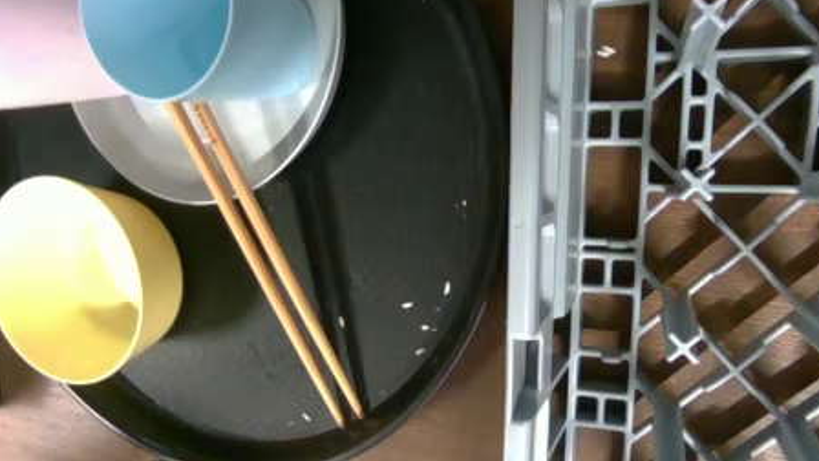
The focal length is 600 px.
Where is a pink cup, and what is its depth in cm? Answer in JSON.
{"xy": [33, 68], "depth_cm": 26.6}
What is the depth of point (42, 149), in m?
0.389
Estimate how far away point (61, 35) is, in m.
0.269
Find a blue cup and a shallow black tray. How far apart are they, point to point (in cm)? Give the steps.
Blue cup: at (200, 30), depth ≈ 28.4 cm
Shallow black tray: at (386, 203), depth ≈ 31.9 cm
Difference across the image ≈ 11.7 cm
Depth difference = 31.9 - 28.4 = 3.5 cm
Straight-line distance = sqrt(difference across the image^2 + depth difference^2) = sqrt(11.7^2 + 3.5^2) = 12.2 cm
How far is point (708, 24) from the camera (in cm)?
18.2
